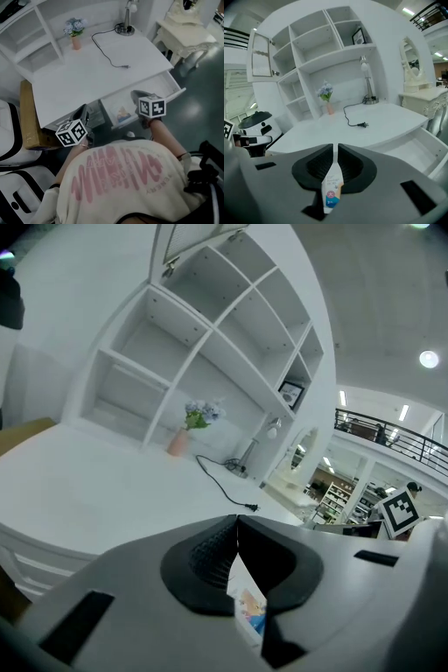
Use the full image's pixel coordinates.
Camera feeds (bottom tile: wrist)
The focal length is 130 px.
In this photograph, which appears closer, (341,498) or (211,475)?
(211,475)

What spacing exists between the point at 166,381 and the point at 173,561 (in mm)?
462

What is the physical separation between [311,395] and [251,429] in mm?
871

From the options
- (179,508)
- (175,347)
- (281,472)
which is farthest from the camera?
(281,472)

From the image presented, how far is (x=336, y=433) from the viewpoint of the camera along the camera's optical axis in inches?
126.64

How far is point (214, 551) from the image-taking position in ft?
0.233

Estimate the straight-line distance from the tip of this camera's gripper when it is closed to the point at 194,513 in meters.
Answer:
0.230

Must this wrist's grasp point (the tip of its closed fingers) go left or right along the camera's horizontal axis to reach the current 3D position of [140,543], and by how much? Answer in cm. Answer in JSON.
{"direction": "left", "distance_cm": 6.5}

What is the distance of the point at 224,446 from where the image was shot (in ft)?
2.931

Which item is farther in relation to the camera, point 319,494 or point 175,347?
point 319,494

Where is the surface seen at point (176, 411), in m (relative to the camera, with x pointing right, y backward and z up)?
(-0.248, -0.658, 0.192)

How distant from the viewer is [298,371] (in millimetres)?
733

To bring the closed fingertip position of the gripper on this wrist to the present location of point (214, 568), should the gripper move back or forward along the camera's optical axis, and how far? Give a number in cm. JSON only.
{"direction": "back", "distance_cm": 3.8}

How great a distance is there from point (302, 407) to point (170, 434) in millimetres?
846

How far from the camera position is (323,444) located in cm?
184.9

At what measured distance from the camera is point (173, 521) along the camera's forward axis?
0.775ft

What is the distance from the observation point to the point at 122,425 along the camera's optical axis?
1.738ft

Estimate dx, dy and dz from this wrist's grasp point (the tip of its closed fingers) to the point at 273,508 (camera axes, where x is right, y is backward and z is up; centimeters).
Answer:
(21.8, -47.2, -23.8)

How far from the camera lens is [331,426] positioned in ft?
6.047

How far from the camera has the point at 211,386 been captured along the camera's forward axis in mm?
699

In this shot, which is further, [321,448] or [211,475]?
[321,448]

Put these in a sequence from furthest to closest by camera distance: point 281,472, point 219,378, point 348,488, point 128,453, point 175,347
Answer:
point 348,488 → point 281,472 → point 219,378 → point 175,347 → point 128,453

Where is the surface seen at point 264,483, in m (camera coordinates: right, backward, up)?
(0.400, -1.243, -0.353)

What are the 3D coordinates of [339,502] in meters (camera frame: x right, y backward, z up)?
(4.091, -3.496, -1.970)

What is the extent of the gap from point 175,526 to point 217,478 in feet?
1.259

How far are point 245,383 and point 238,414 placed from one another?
8.51 inches

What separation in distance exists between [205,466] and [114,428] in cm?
44.8
